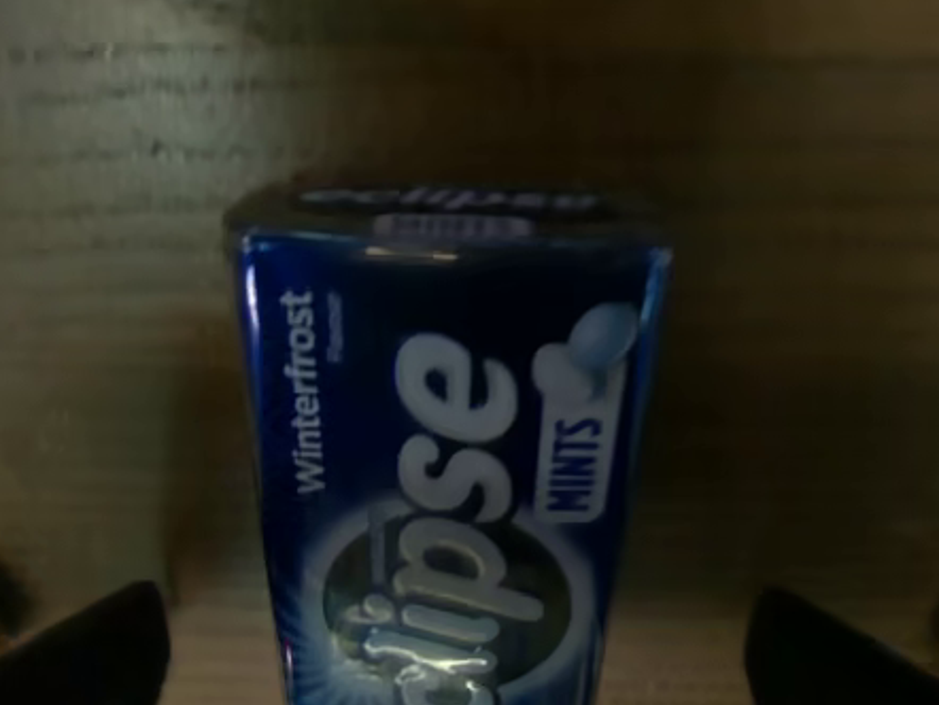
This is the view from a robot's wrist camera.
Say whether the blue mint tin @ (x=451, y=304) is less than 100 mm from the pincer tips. Yes.
